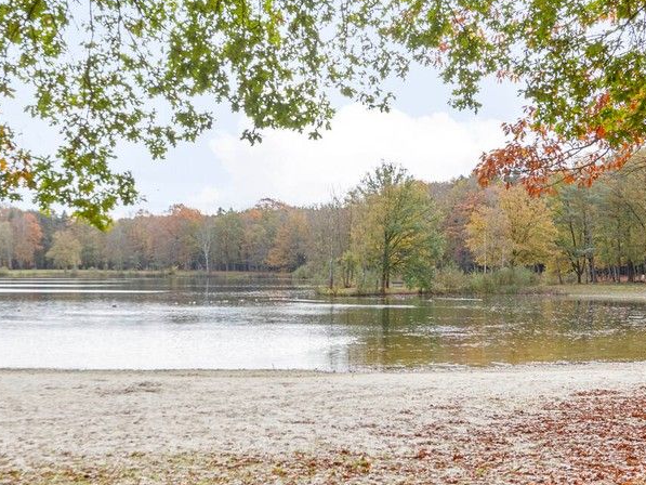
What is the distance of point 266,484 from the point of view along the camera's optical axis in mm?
8549

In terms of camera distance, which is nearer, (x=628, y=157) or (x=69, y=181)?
(x=69, y=181)

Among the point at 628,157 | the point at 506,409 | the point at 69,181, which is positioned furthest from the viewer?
the point at 506,409

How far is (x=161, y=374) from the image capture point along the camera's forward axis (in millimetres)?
18792

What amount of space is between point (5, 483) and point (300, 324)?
1135 inches

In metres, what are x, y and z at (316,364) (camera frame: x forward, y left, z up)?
(22.59, 0.29, -3.81)

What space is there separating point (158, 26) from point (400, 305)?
152 feet

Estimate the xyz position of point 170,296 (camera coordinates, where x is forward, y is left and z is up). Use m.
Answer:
(63.06, 13.56, -4.80)

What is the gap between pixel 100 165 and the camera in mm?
7246

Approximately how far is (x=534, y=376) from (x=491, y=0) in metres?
13.1

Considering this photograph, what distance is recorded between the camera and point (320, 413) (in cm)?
1347

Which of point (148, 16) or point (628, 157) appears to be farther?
point (628, 157)

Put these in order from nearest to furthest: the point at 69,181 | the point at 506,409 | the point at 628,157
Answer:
the point at 69,181 → the point at 628,157 → the point at 506,409

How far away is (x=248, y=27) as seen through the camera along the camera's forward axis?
772 cm

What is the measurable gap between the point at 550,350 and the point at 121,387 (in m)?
16.3

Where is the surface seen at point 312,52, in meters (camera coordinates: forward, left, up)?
(8.16, 0.16, 2.05)

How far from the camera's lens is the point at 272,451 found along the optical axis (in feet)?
33.8

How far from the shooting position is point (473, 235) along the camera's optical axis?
7691cm

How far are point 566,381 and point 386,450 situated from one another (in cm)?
896

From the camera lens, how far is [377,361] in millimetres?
23307

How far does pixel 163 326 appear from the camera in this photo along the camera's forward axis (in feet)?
114

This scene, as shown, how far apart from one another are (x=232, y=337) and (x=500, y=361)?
39.1 ft
